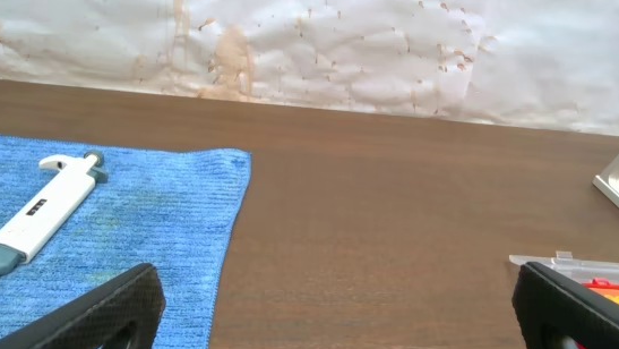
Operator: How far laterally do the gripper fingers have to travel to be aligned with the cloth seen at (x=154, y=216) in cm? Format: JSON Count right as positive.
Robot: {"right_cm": -17.8}
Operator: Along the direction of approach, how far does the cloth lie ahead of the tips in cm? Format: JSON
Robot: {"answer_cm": 19.8}
